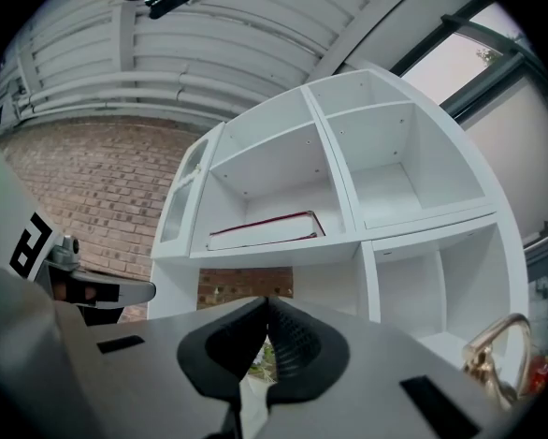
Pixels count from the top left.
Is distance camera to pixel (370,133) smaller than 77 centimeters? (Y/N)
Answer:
Y.
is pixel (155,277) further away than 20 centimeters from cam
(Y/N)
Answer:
Y.
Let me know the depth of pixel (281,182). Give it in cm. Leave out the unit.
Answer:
58.8
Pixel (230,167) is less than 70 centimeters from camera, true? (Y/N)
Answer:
Y.
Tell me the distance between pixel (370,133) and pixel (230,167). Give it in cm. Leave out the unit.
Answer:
48.7
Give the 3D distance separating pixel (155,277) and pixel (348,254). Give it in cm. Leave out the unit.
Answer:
71.2
